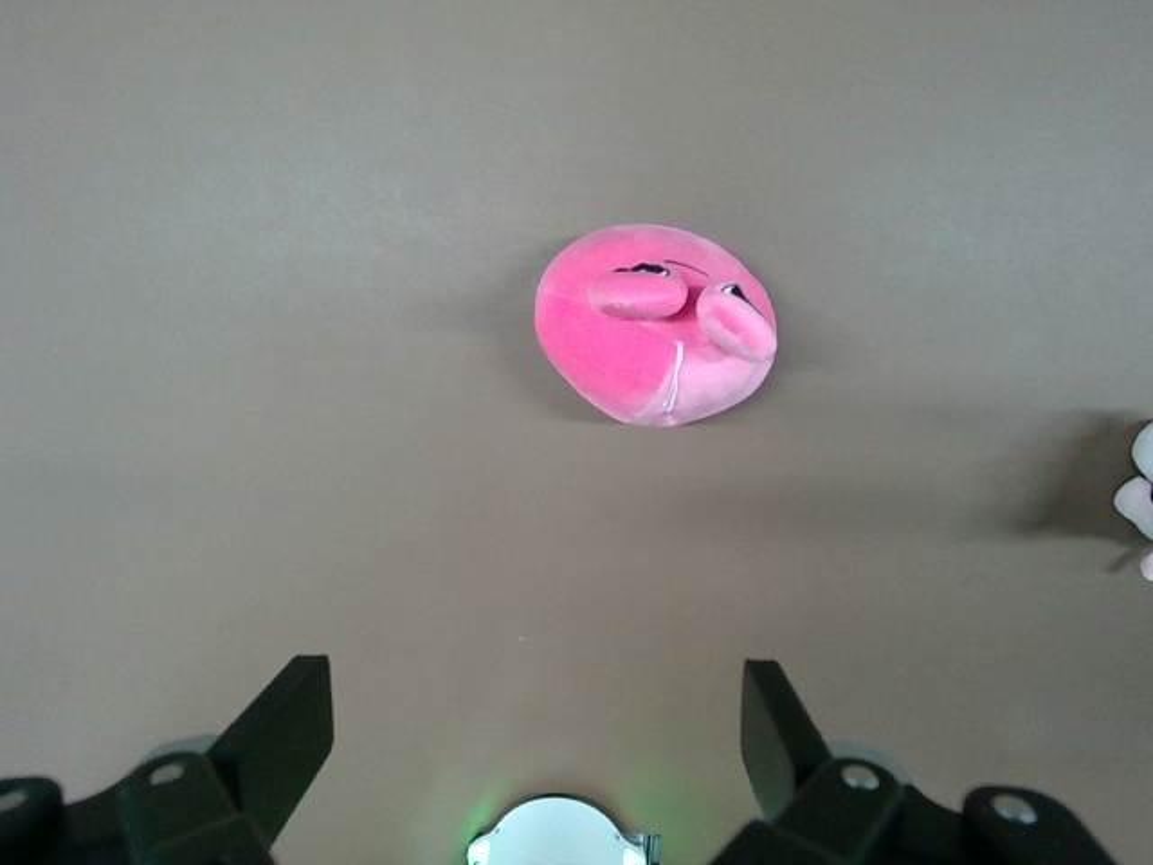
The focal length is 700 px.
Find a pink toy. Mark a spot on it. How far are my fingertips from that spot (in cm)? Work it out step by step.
Where the fingertips would meet: at (538, 704), depth ~ 16.4 cm
Pink toy: at (654, 323), depth ~ 46.7 cm
Ahead = object depth - fingertip depth = 46.7 - 16.4 = 30.3 cm
Right of the fingertips ~ 5.9 cm
Down from the fingertips ~ -14.0 cm
Total distance = sqrt(ahead**2 + right**2 + down**2) = sqrt(30.3**2 + 5.9**2 + (-14.0)**2) = 33.9 cm
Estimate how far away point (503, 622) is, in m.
0.67
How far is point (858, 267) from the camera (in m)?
0.59
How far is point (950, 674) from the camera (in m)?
0.66
